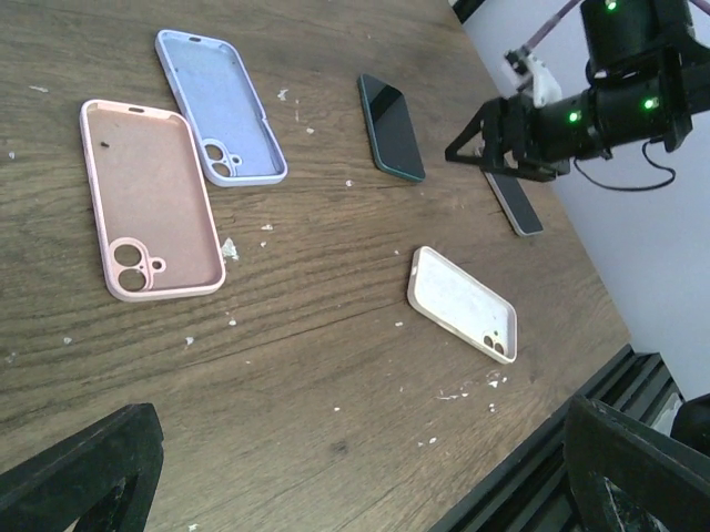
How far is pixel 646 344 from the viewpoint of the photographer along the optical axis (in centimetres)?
73.0

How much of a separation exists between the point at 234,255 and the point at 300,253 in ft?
0.193

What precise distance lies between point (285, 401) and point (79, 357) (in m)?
0.133

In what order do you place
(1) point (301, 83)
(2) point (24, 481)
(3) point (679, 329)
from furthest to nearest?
(3) point (679, 329) → (1) point (301, 83) → (2) point (24, 481)

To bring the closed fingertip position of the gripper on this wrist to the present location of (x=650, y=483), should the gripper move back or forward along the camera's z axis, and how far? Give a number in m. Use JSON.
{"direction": "back", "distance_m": 0.028}

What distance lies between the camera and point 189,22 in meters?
0.406

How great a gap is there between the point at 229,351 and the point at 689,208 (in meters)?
0.710

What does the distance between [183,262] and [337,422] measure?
16.3cm

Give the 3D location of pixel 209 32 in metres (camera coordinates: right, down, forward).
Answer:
(-0.145, -0.230, 0.416)

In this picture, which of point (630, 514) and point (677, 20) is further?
point (677, 20)

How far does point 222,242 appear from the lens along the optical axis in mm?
332

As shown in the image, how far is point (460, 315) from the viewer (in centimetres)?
46.0

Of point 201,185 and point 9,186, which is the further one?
point 201,185

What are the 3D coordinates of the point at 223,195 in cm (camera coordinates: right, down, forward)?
(-11.0, -6.0, 35.0)

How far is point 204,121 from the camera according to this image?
14.36 inches

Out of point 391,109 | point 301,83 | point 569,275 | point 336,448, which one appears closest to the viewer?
point 336,448

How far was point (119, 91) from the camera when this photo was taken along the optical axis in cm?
33.2

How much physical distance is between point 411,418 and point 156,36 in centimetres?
38.9

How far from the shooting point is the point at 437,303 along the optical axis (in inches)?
17.55

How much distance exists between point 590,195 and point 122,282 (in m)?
0.744

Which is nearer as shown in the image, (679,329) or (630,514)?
(630,514)

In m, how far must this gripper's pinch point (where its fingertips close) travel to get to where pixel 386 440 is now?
0.271

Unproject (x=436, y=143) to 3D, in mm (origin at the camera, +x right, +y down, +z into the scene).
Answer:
(103, -169, 580)

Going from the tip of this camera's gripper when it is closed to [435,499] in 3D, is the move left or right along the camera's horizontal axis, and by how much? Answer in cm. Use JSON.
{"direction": "right", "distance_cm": 6.1}

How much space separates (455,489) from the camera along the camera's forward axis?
36.6 cm

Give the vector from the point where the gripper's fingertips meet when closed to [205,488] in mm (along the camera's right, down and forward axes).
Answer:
(-93, 96, 163)

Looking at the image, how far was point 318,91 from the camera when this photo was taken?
0.478 m
